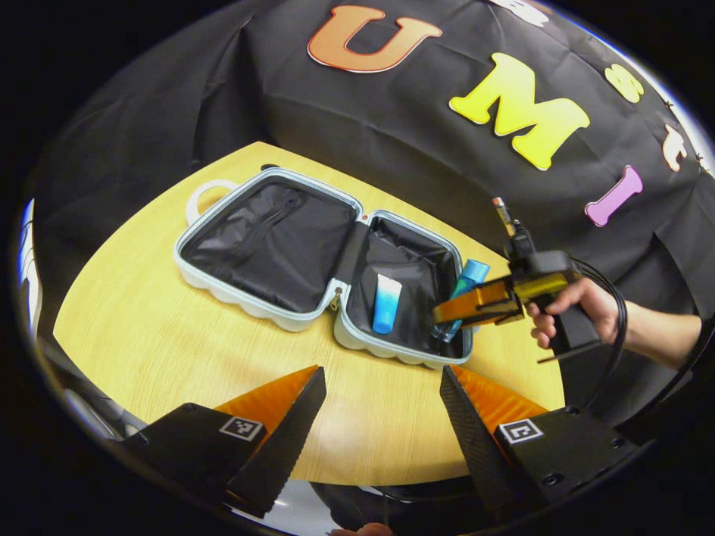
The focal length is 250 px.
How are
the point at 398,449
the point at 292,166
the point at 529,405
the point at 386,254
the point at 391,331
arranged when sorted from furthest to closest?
1. the point at 292,166
2. the point at 386,254
3. the point at 391,331
4. the point at 398,449
5. the point at 529,405

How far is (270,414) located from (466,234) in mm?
786

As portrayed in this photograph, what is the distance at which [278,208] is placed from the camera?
40.6cm

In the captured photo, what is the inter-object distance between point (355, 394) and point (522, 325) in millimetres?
550

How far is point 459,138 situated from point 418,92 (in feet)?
0.575

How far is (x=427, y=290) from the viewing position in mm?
469

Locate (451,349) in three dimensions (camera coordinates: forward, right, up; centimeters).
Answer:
(35.3, 15.1, -15.4)

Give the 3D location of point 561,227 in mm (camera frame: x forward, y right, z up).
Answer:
(601, 701, 167)

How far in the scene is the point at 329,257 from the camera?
0.368 m

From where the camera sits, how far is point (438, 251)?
508 millimetres

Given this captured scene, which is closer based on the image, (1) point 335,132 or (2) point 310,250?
(2) point 310,250

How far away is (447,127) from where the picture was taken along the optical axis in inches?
18.92

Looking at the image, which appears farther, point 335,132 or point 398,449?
point 335,132

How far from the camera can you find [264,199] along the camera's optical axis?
0.399 meters

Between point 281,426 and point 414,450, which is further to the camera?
point 414,450

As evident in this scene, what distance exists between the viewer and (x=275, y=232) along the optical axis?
0.362m

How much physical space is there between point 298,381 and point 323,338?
0.198 m

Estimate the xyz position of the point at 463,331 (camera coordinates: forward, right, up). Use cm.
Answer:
(36.5, 17.6, -12.3)

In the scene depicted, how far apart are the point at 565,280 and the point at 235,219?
17.96 inches

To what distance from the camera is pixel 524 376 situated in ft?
1.404

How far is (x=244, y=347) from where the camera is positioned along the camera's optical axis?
261 mm

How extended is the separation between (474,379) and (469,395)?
0.019 meters

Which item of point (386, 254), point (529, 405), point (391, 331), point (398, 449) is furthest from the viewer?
point (386, 254)
